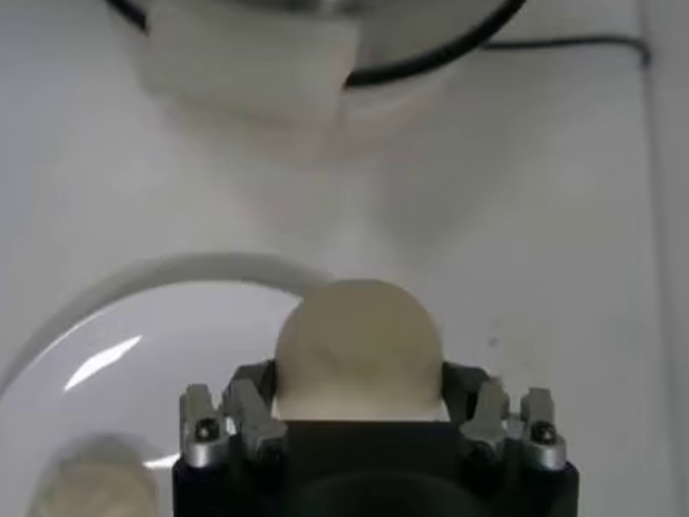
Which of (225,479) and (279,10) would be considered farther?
(279,10)

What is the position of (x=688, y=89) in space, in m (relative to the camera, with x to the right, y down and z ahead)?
(0.290, -0.143, 0.436)

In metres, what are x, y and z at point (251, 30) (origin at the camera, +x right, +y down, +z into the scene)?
(-0.039, -0.094, 0.211)

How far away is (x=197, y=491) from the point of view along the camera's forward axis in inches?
5.33

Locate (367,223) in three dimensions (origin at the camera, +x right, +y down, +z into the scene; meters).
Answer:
(0.018, -0.028, 0.410)

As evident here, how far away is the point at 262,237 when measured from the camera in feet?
1.290

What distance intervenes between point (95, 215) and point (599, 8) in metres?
0.483

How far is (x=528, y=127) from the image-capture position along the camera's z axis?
0.450 m

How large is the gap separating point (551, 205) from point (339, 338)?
29.6 cm

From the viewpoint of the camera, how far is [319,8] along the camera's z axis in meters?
0.211

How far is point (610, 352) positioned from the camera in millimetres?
431

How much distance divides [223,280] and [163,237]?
0.217 feet

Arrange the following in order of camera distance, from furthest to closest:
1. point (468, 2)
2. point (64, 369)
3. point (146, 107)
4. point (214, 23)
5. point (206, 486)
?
point (146, 107) > point (64, 369) > point (468, 2) > point (214, 23) > point (206, 486)

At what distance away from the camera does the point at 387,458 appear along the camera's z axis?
15.0 cm

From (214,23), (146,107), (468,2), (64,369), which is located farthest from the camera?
(146,107)

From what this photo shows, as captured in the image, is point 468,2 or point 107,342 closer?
point 468,2

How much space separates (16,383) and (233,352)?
0.138 meters

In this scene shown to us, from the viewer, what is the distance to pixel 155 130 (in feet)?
1.293

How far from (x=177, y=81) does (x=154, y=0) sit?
3.2 centimetres

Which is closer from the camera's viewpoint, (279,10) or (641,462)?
(279,10)

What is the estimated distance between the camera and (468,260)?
420 mm

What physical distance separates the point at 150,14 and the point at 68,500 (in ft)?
0.898

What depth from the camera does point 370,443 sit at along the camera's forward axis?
0.156m
